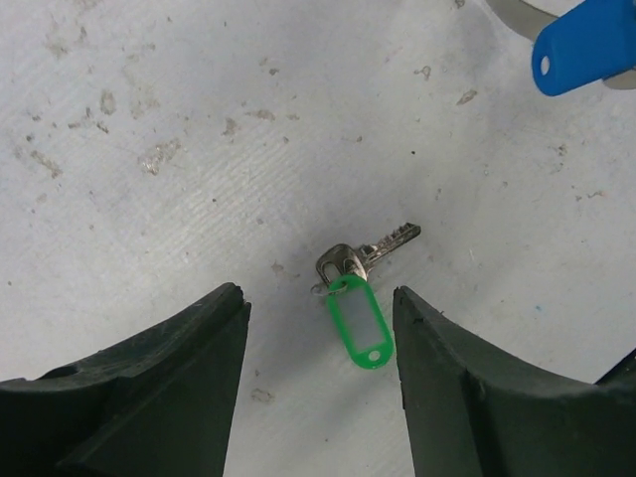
### How far away does the surface at 443,236 sit from the point where this was shot, in mm?
208 millimeters.

### Which object lies further away from the lens, the surface at 225,331 or the surface at 570,110?
the surface at 570,110

### Could you work out the distance between the surface at 225,331 and the surface at 570,110, in mm?
Roughly 195 millimeters in a straight line.

### Looking at this photo, what's the depth of the surface at 471,254, in mm?
It's about 209 millimeters away.

### Can you tell how far the surface at 253,306 is from the camera, in mm?
About 205 millimeters.

### how far apart the surface at 353,158 and the surface at 360,129
[mm]
Approximately 14 millimeters.

